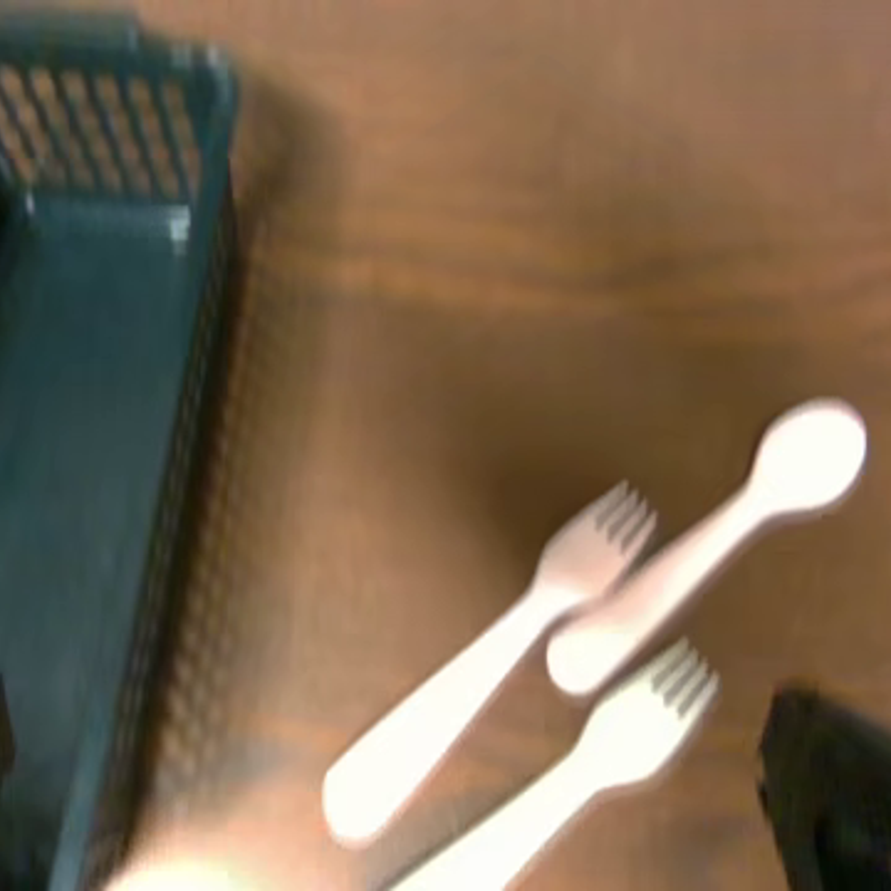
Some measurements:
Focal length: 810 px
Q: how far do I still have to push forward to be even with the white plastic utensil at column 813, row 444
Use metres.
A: approx. 0.219m
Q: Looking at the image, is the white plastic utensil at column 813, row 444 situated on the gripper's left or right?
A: right
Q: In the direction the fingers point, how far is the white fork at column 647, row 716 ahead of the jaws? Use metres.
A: approx. 0.146m
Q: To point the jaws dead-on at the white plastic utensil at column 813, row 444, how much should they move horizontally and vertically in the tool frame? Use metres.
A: right: 0.171m; down: 0.062m
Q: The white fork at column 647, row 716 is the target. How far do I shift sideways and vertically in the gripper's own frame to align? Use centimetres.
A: right: 9.4cm; down: 13.4cm
